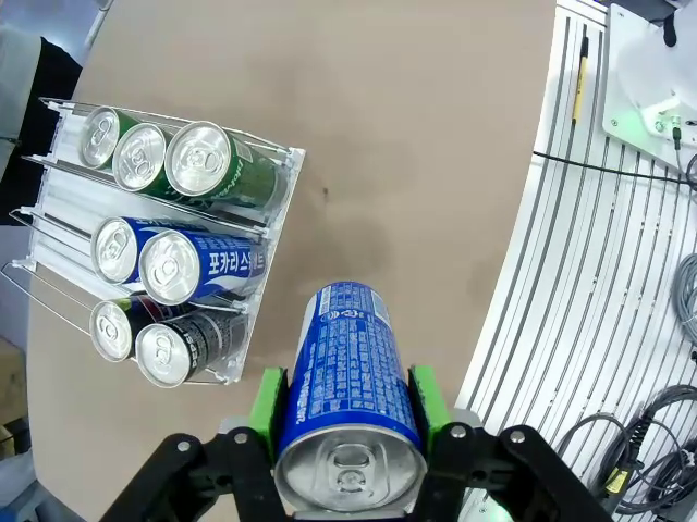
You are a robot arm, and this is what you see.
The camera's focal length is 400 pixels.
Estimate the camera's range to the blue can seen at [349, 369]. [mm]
132mm
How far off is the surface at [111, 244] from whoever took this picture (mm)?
261mm
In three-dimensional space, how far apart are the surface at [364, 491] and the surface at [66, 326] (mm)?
515mm
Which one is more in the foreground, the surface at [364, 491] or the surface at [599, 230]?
the surface at [364, 491]
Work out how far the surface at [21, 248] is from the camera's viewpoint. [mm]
1480mm
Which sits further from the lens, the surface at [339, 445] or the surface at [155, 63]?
the surface at [155, 63]
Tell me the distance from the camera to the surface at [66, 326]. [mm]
436mm
